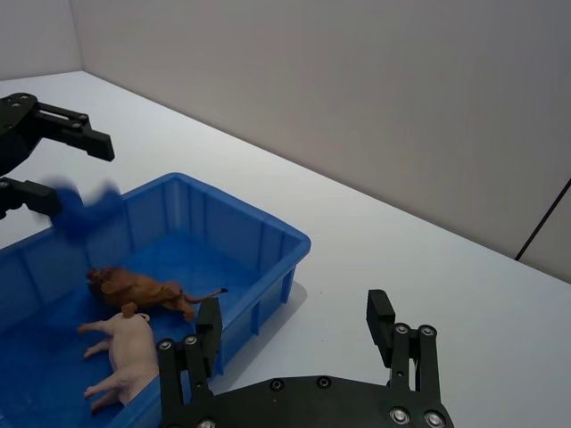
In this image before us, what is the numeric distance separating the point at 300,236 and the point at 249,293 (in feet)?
0.272

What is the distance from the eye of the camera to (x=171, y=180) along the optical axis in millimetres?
375

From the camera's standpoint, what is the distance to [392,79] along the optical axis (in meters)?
0.452

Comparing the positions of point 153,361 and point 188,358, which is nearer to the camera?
point 188,358

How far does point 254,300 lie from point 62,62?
814 millimetres

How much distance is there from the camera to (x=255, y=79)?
571mm

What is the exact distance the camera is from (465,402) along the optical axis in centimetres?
28.4

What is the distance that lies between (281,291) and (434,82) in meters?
0.314

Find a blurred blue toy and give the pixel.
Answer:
(85,209)

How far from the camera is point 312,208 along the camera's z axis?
0.491 meters

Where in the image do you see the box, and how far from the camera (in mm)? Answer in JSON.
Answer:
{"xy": [242, 209], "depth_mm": 346}

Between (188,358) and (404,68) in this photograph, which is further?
(404,68)

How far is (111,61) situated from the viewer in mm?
762

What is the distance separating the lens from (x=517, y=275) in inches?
16.67

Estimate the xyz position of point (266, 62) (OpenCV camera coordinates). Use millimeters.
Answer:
(-27, -237, 546)

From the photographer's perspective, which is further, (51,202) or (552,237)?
(552,237)

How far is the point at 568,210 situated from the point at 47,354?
540 mm

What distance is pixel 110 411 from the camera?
0.244 metres

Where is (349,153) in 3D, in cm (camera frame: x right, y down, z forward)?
(9.9, -9.2, 53.3)
